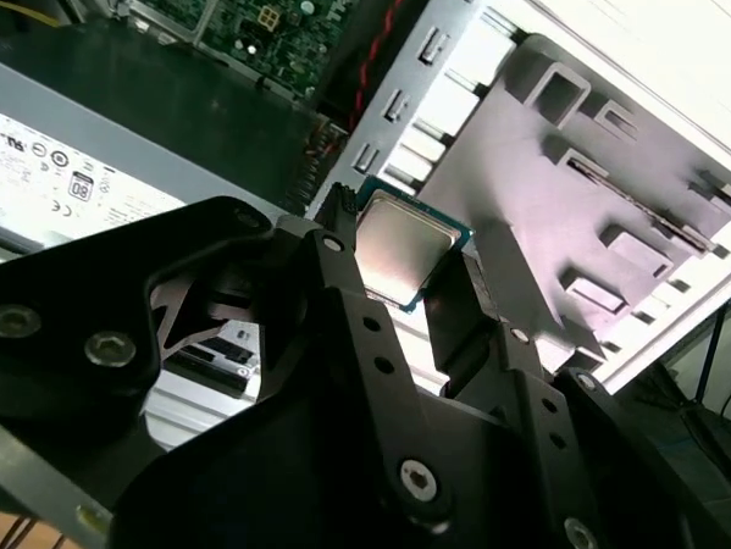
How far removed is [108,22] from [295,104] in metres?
0.117

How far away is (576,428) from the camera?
11.1cm

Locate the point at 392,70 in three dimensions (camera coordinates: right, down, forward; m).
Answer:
(0.009, -0.069, 0.162)

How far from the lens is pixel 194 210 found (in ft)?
0.335

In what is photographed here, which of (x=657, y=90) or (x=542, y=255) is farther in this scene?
(x=542, y=255)

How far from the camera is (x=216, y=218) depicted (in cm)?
10.3

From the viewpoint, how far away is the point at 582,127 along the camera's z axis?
334mm

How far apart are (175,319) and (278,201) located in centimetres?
11.9

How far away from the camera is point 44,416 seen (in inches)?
2.40

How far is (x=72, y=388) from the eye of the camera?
0.060m

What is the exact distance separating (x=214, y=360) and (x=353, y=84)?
0.483 ft

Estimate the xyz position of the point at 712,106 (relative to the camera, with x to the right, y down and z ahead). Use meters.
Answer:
(0.237, -0.115, 0.328)

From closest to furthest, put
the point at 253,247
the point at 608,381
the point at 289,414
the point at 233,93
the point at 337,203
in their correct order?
the point at 289,414, the point at 253,247, the point at 337,203, the point at 233,93, the point at 608,381

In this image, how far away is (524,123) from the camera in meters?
0.334

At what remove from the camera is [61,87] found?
186 mm

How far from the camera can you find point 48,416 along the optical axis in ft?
0.200

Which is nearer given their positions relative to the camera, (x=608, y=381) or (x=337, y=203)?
(x=337, y=203)

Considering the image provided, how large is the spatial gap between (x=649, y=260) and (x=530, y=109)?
0.521 feet

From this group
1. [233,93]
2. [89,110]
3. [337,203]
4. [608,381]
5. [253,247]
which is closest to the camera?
[253,247]

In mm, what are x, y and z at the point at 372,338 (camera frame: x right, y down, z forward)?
(1, 11, 86)

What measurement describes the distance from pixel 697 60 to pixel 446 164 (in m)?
0.173

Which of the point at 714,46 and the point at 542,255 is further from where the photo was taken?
the point at 542,255

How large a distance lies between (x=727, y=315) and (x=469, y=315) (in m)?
1.504
